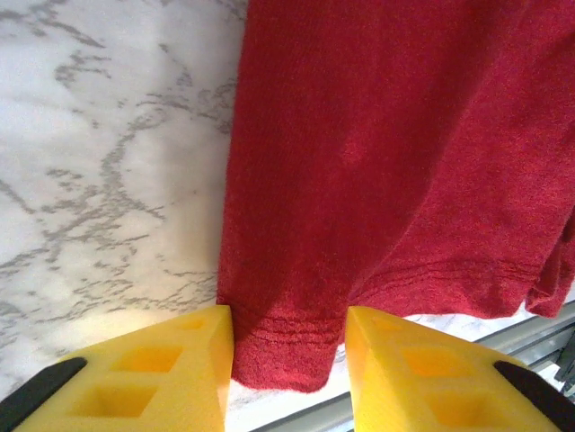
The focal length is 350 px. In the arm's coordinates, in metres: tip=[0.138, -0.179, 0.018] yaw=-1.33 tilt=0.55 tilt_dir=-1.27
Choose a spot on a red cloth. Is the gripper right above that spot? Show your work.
Red cloth: at (402, 166)
Where the gripper would land: (289, 324)
Offset right in the image: about 0.035 m
Offset up in the image: about 0.039 m
Image right, in the arm's axes = (cos(yaw), sin(yaw)) = (cos(-1.33), sin(-1.33)) = (0.238, -0.971)
Image up, in the arm's axes = (-sin(yaw), cos(yaw)) = (0.971, 0.238)
Move = offset right * image right + offset up * image up = 0.035 * (0.238, -0.971) + 0.039 * (0.971, 0.238) = (0.046, -0.025) m
Goal = tip + move = (0.138, -0.179) + (0.046, -0.025) = (0.184, -0.204) m
Distance to move = sqrt(0.046^2 + (-0.025)^2) = 0.052 m
Lined up (within 0.02 m)? 0.052 >= 0.02, so no
